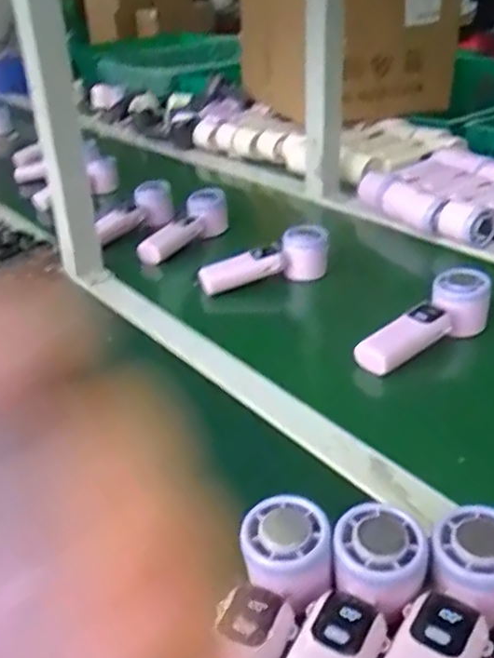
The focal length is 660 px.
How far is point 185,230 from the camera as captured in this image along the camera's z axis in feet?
3.19

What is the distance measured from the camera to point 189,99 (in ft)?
5.50

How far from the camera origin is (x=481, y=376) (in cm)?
77.4

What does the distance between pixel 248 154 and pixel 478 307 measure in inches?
30.21

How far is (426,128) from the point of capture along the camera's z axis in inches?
50.78

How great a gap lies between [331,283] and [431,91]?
52.6cm

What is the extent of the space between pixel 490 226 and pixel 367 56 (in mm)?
515

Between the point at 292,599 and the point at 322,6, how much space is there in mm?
853

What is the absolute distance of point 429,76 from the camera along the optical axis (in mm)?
1354

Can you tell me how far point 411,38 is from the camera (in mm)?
1281

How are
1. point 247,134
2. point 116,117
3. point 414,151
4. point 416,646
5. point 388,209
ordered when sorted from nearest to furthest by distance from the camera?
point 416,646 < point 388,209 < point 414,151 < point 247,134 < point 116,117

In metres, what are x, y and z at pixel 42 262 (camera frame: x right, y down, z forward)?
(-0.298, -0.096, 0.956)

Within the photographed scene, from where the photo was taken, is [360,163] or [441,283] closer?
[441,283]

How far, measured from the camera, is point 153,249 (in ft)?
3.04

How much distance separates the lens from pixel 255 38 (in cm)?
147.0

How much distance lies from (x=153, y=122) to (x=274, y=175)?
1.600 ft

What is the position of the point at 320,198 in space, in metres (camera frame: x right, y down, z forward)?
(0.121, -0.217, 1.129)

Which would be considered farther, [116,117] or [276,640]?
[116,117]

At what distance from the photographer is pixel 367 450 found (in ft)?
1.86

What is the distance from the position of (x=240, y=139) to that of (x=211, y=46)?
4.317 feet

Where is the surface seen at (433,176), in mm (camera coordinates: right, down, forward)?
(291, -238, 1070)

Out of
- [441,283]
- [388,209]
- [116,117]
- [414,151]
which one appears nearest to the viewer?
[441,283]

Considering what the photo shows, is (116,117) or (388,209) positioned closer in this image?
(388,209)
